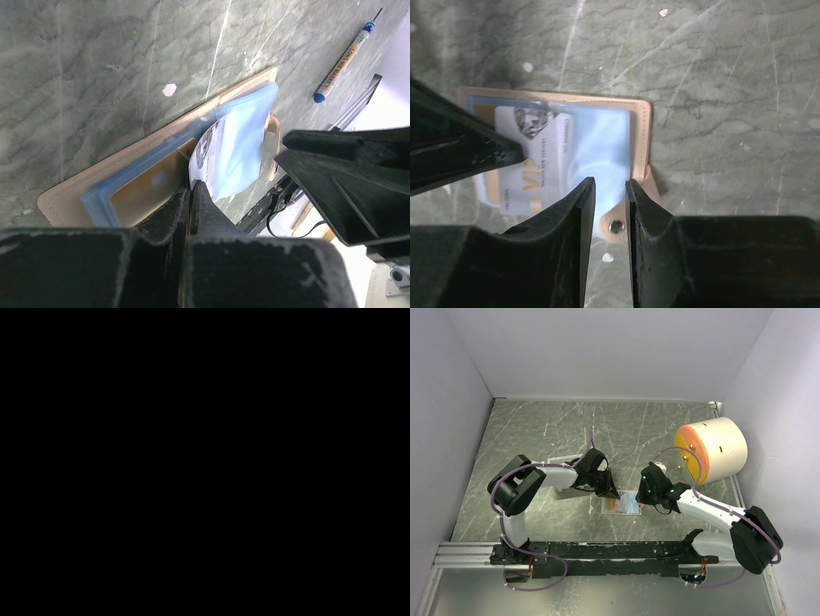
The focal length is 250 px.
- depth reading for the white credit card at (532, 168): 19.1 cm
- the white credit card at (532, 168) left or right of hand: left
